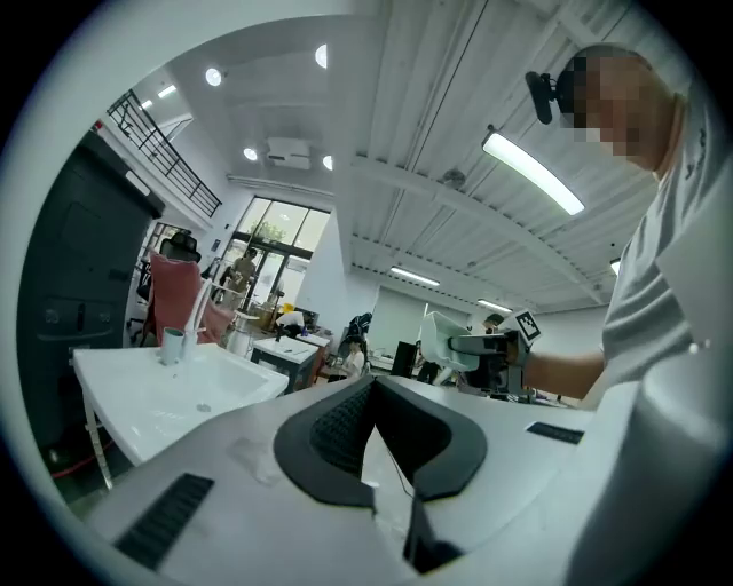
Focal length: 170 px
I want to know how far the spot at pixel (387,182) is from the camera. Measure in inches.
The camera is 67.2 in from the spot at pixel (387,182).
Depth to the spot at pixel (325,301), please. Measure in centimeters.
The camera is 495.5 cm from the spot at pixel (325,301).
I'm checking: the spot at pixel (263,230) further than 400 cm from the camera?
Yes
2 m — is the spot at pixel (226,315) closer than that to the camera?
Yes
